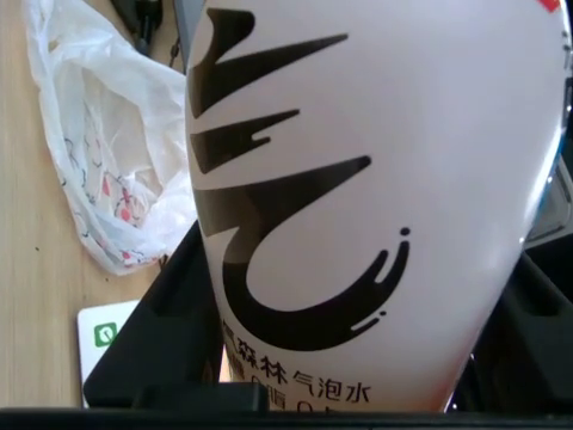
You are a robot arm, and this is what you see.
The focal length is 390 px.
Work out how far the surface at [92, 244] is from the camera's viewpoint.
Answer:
About 15.9 in from the camera.
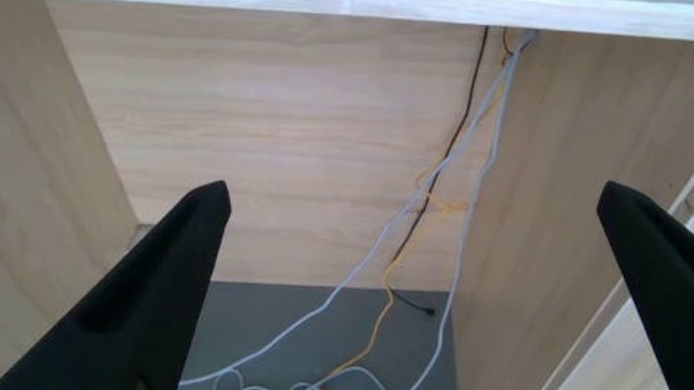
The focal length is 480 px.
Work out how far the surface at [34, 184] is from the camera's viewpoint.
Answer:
About 30.7 in from the camera.
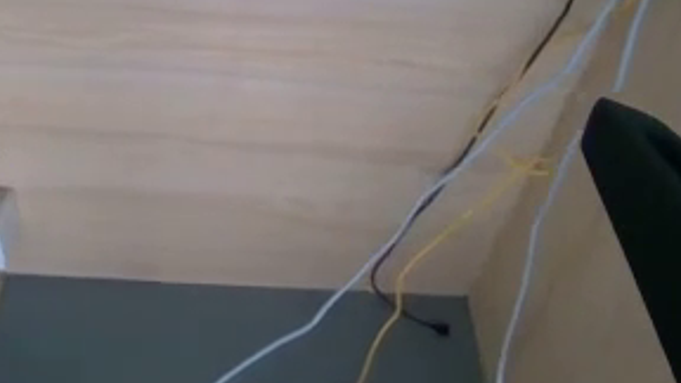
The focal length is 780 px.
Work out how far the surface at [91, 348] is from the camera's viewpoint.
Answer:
About 43.9 in from the camera.
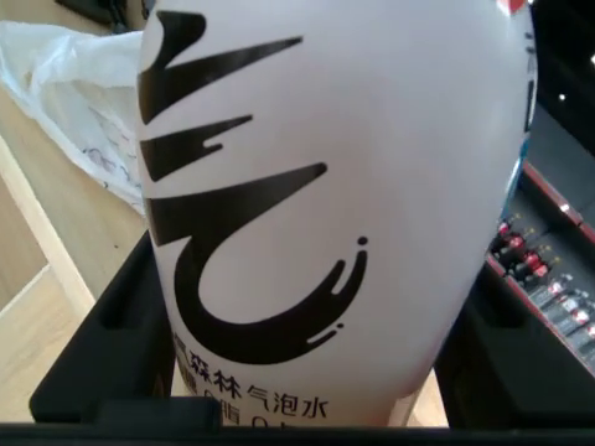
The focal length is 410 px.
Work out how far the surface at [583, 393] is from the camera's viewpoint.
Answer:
About 2.8 in from the camera.
